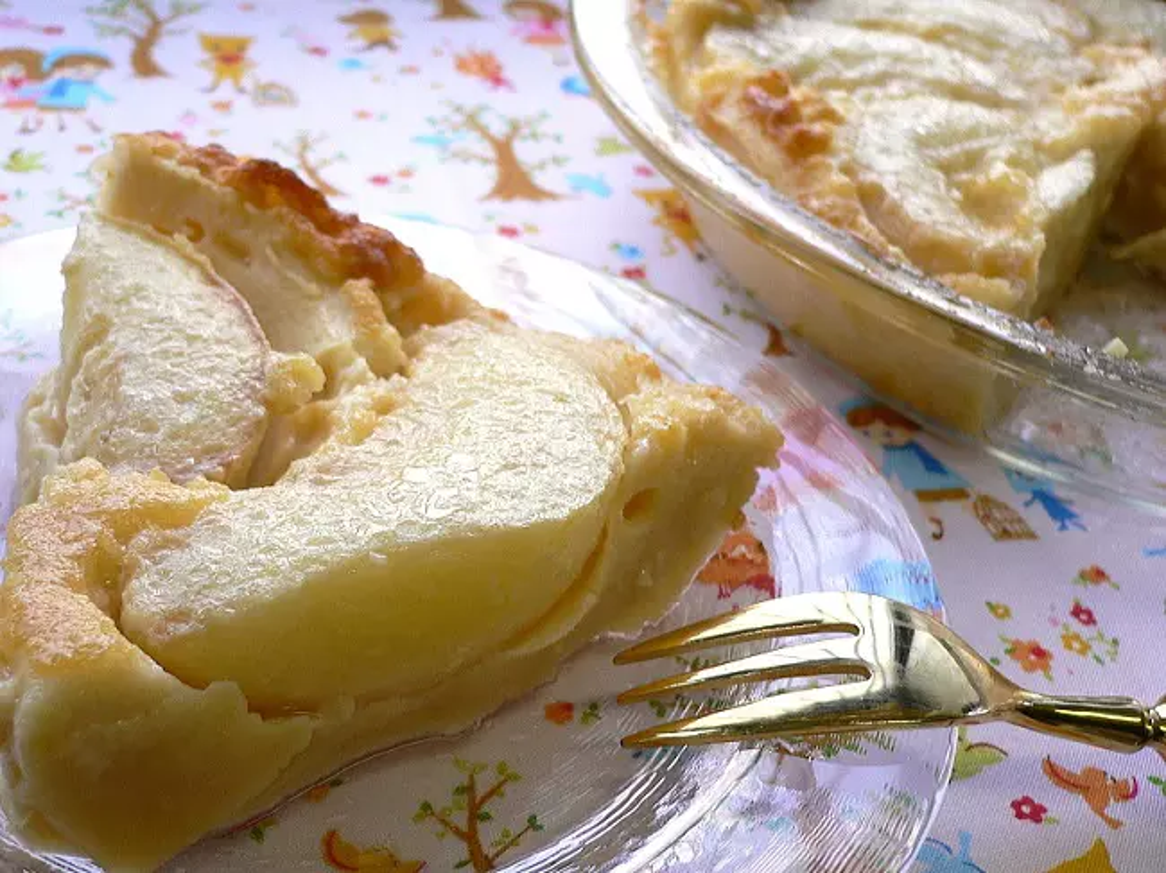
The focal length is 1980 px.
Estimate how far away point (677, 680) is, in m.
0.24
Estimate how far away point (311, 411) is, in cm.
24.6
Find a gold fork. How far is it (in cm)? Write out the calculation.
Position in the image: (874, 685)
Edges: (616, 658), (1165, 707)
Size in pixels = sqrt((1165 - 616)^2 + (707 - 658)^2) = 551 px
Actual size ≈ 6.5 cm
Depth = focal length * actual size / size in pixels = 1980 * 6.5 / 551 = 23.4 cm
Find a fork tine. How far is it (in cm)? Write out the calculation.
Position in the image: (775, 717)
Edges: (621, 743), (879, 707)
Size in pixels = sqrt((879 - 621)^2 + (743 - 707)^2) = 260 px
Actual size ≈ 3.0 cm
Depth = focal length * actual size / size in pixels = 1980 * 3.0 / 260 = 22.8 cm
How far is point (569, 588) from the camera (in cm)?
24.3
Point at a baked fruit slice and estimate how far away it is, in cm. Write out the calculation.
Position in the image: (156, 366)
Edges: (63, 330), (289, 409)
Size in pixels = sqrt((289 - 63)^2 + (409 - 330)^2) = 239 px
Actual size ≈ 3.0 cm
Depth = focal length * actual size / size in pixels = 1980 * 3.0 / 239 = 24.9 cm
